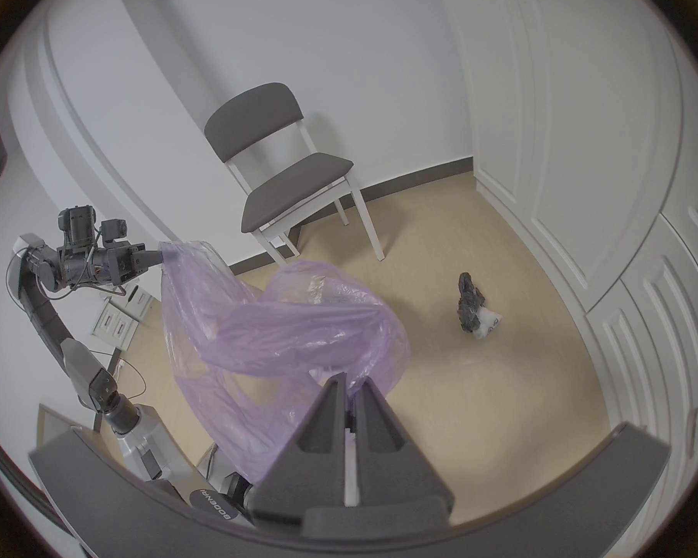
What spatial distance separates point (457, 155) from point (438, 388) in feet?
3.82

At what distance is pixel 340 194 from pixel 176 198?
0.89 metres

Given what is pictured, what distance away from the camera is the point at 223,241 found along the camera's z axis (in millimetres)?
1010

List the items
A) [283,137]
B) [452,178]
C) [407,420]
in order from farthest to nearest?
[452,178]
[283,137]
[407,420]

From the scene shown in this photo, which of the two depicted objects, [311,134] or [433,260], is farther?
[311,134]

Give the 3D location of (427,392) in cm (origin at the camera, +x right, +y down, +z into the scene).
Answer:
(21.9, 31.8, 49.4)

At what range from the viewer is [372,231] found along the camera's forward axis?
738 mm

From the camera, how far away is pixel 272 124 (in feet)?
2.09

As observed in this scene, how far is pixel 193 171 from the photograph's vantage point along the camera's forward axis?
68.9cm

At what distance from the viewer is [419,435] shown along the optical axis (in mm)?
432

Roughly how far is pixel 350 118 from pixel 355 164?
0.802 feet

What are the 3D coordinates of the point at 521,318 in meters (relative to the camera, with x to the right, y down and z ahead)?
(0.532, 0.125, 0.494)

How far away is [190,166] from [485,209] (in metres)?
1.38

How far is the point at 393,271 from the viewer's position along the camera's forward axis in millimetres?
792

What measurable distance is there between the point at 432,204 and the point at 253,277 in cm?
109.2

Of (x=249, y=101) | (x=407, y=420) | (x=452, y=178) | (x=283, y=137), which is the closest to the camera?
(x=407, y=420)

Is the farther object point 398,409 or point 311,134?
point 311,134

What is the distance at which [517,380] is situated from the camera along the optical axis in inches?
16.05

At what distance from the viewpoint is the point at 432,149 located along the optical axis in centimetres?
92.2

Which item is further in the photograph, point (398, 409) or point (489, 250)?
point (489, 250)

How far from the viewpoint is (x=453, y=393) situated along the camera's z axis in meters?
0.47

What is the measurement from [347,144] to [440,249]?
0.70 metres

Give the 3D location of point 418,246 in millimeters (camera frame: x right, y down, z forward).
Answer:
(298, -136, 819)
